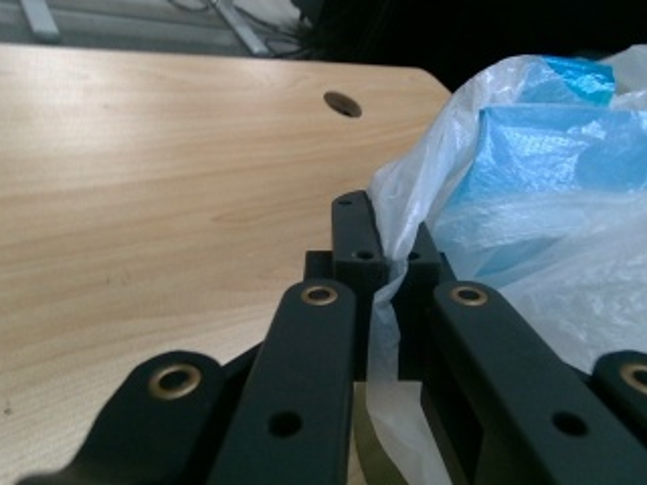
Is the spot at pixel (257,184) nearer to the camera than the spot at pixel (496,302), or the other way round? Answer in a sentence. The spot at pixel (496,302) is closer to the camera.
Is the camera more than 15 centimeters away from the spot at pixel (189,382)? Answer yes or no. no
What's the z-distance of the spot at pixel (114,81) from the camera, in centimeters? Answer in a sentence. The spot at pixel (114,81) sits about 37.6 centimeters away.
I want to know how far the spot at pixel (506,215) is from the camera. I need it in centimeters. Answer in a sentence. The depth is 13.6 centimeters.
